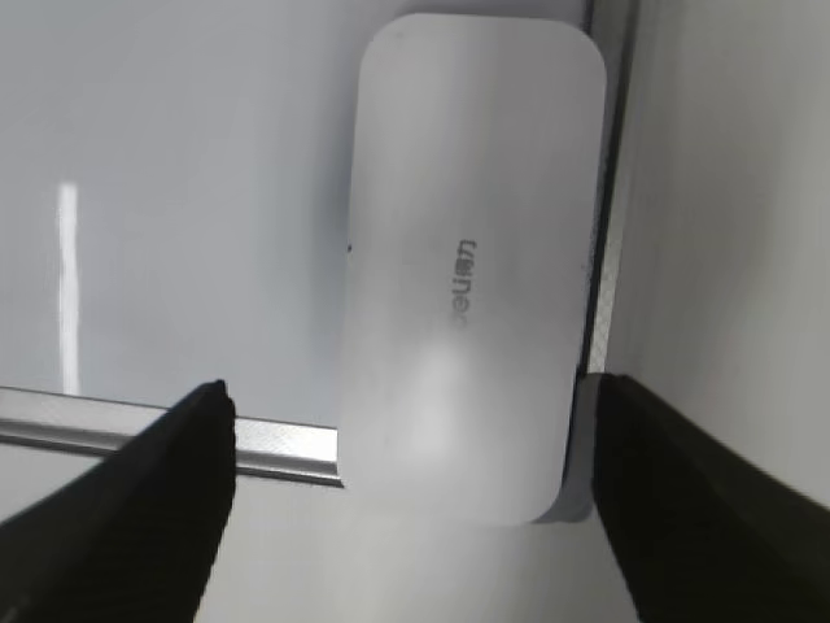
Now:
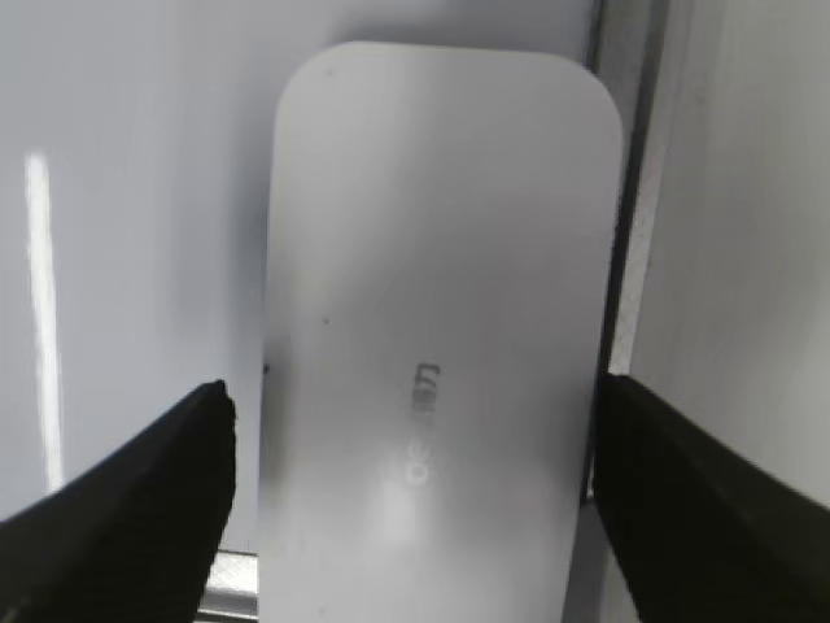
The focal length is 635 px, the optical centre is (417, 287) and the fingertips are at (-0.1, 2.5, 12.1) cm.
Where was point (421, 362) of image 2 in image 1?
[462, 239]
